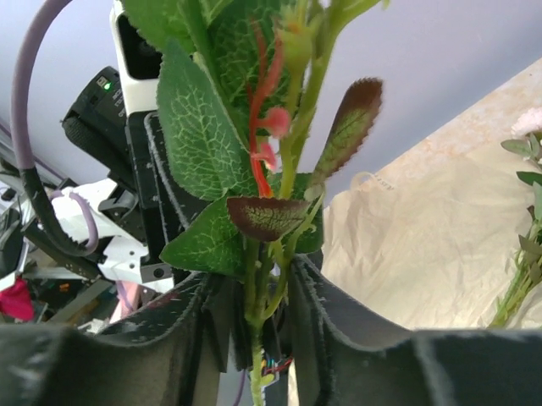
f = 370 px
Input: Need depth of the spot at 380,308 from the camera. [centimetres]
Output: 51.5 cm
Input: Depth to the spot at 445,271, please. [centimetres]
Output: 48.1 cm
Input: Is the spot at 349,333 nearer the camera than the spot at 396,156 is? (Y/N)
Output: Y
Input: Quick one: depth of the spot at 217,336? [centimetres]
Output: 9.4 cm
